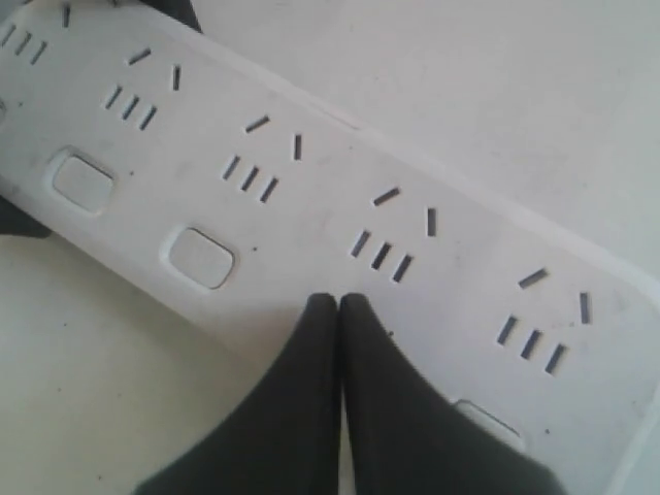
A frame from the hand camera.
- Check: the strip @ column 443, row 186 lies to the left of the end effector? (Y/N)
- N
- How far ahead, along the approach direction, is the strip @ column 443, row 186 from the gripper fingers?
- Roughly 2.1 cm.
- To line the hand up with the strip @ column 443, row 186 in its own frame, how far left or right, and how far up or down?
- Right: 3.0 cm, up: 3.7 cm.
